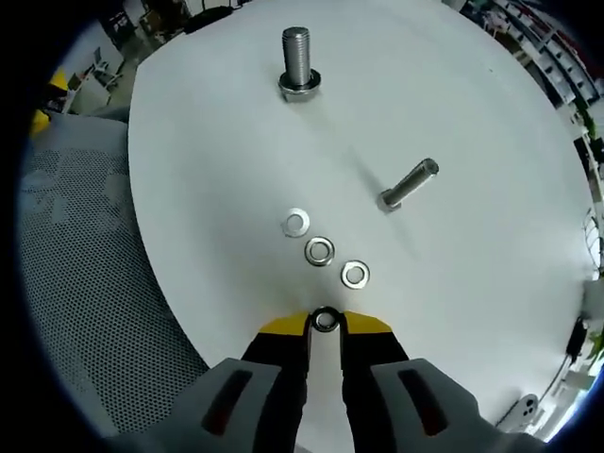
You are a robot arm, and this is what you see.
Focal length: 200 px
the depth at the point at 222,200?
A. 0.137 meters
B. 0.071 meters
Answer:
A. 0.137 meters
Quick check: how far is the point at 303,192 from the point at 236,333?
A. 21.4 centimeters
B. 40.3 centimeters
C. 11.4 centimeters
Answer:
C. 11.4 centimeters
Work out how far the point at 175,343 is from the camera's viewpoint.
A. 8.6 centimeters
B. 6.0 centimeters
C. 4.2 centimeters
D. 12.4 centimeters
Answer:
D. 12.4 centimeters
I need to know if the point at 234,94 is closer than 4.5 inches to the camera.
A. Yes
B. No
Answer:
B. No
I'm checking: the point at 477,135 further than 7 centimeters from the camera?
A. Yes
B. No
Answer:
A. Yes
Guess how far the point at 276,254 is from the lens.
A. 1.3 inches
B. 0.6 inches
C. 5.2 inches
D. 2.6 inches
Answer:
C. 5.2 inches
